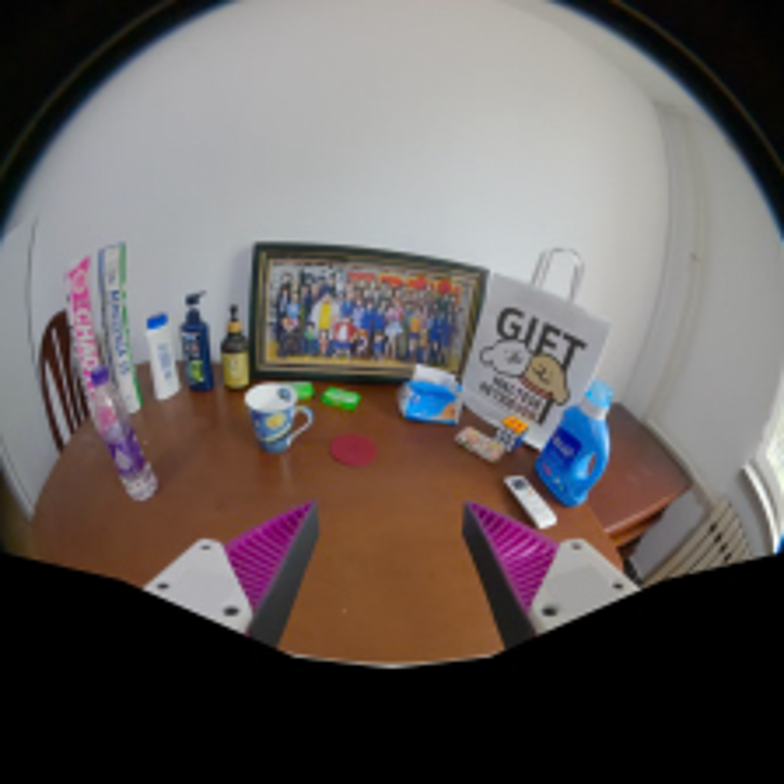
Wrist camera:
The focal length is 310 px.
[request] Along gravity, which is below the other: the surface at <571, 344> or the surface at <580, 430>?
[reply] the surface at <580, 430>
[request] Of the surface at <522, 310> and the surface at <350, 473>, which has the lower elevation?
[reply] the surface at <350, 473>
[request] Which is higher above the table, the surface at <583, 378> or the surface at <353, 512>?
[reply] the surface at <583, 378>
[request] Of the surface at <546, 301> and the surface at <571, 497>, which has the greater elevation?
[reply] the surface at <546, 301>
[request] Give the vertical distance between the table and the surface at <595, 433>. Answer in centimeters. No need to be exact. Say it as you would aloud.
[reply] sixteen centimetres
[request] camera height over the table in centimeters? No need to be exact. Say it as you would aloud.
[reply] forty centimetres
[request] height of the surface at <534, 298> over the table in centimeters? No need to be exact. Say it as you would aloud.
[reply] thirty-two centimetres
